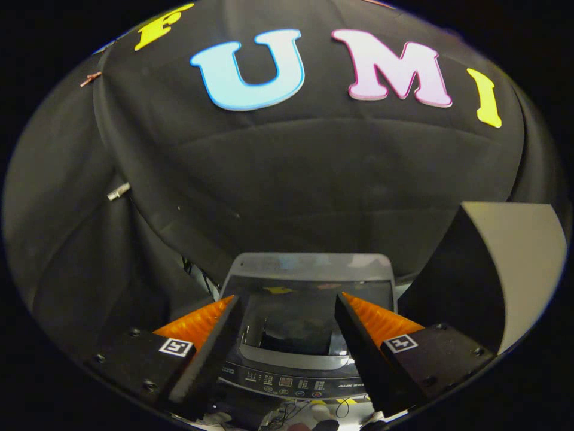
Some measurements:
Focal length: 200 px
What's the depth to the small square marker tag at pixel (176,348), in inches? 2.3
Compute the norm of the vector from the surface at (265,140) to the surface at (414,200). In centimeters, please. 56.2
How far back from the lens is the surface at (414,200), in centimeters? 60.7
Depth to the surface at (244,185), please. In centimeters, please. 63.6
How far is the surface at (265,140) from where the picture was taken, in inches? 21.0
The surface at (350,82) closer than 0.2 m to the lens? no
